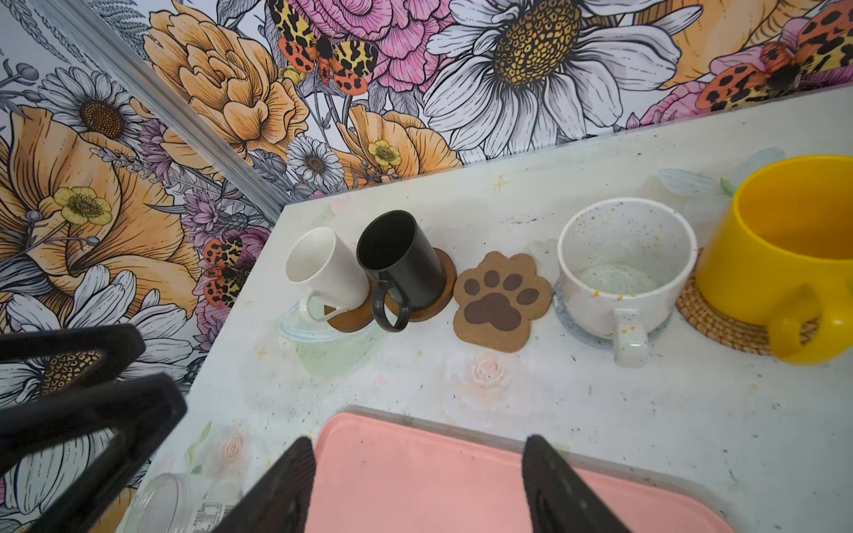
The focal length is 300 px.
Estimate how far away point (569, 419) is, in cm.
27.7
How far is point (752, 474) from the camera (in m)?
0.214
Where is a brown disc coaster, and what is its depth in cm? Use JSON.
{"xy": [422, 315], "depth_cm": 39.2}
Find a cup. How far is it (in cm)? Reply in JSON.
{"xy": [626, 247], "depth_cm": 28.7}
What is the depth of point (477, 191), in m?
0.471
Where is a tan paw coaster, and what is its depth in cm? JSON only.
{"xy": [502, 295], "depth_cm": 36.0}
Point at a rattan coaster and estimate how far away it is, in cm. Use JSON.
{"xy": [735, 334], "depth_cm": 25.2}
